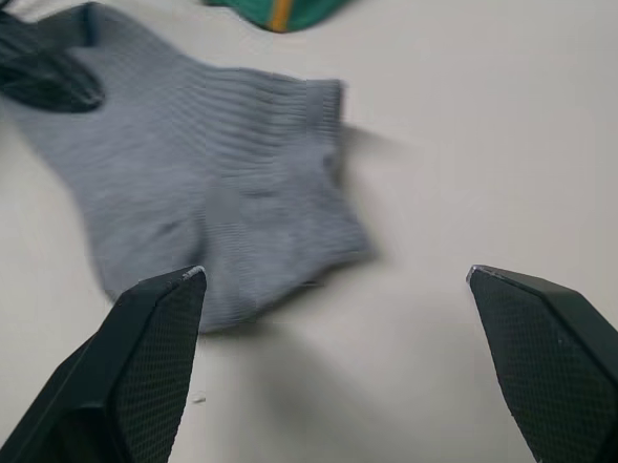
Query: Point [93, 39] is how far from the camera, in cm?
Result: 22.0 cm
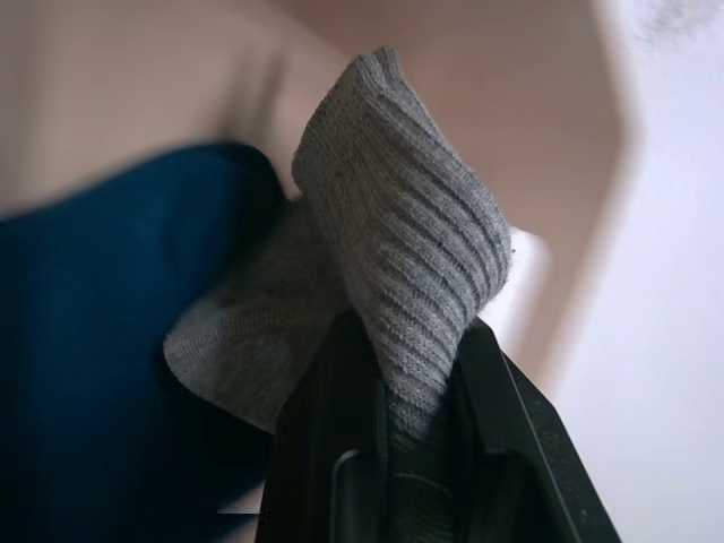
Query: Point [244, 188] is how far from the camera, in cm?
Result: 13.5 cm
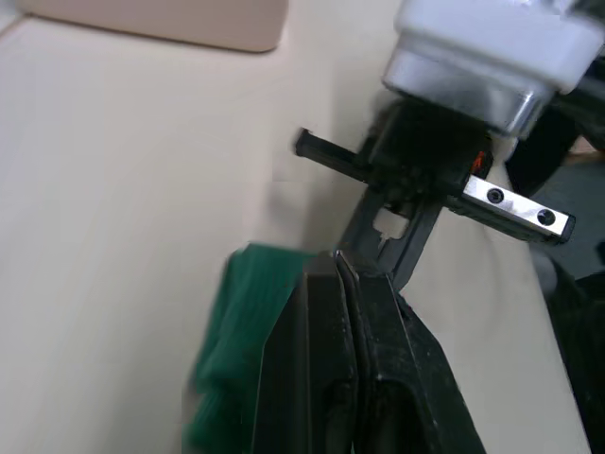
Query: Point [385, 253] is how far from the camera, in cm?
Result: 14.9 cm
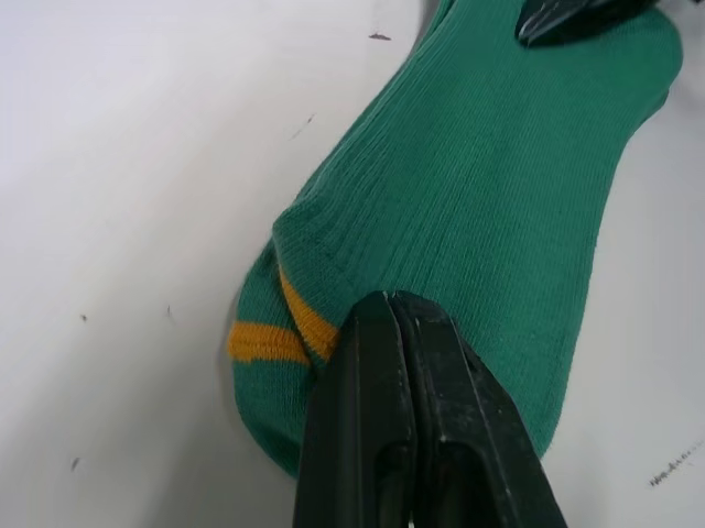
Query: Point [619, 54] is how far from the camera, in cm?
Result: 16.9 cm
